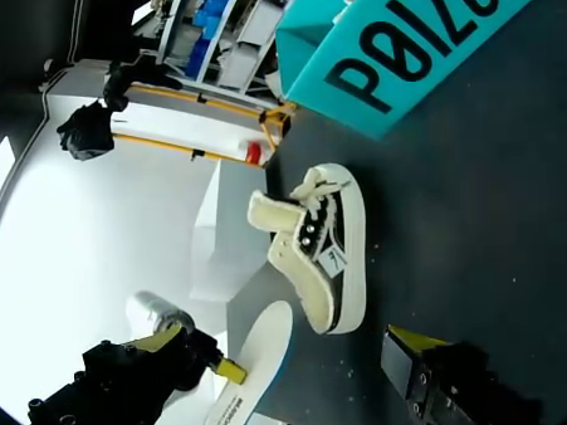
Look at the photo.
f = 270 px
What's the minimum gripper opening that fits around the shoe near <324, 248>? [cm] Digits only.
13.1
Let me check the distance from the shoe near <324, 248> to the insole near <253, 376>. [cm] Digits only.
19.5
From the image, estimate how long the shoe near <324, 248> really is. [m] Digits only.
0.210
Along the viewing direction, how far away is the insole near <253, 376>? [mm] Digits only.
317
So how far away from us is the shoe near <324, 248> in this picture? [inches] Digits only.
13.4
